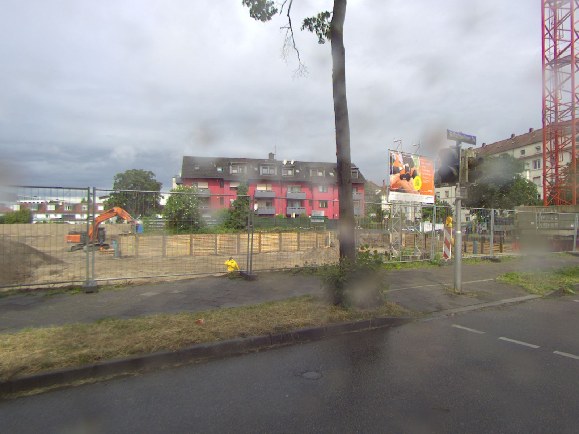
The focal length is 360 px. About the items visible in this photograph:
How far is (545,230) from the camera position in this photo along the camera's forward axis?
25125 mm

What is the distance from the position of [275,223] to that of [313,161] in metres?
23.6

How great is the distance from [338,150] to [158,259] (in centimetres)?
3037

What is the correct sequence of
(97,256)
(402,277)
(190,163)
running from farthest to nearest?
(190,163)
(97,256)
(402,277)

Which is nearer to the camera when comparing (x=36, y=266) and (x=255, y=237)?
(x=36, y=266)

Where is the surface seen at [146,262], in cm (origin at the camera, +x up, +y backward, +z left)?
(-392, -3219, 1297)

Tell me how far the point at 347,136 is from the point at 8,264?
29.6 metres

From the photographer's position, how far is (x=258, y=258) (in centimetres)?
3621

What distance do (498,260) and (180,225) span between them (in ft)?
123

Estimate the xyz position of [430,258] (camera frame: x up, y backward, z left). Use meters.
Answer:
(-1.34, -12.12, -4.81)

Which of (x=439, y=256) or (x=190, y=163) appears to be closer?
(x=439, y=256)

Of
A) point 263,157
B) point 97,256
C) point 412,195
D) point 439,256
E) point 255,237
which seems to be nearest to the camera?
point 439,256

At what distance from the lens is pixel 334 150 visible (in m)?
6.27

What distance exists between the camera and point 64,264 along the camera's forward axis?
3014 centimetres

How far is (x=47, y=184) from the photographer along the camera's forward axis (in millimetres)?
6745

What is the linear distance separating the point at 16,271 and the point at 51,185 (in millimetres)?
24145

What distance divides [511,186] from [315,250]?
24185 millimetres

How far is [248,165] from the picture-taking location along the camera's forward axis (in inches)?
2565

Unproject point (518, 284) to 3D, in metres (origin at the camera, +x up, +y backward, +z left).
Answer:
(-1.58, -8.64, -5.56)

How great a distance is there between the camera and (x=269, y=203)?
6413cm

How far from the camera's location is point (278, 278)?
860 centimetres

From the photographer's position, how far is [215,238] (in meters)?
44.0

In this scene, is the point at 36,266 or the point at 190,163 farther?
the point at 190,163
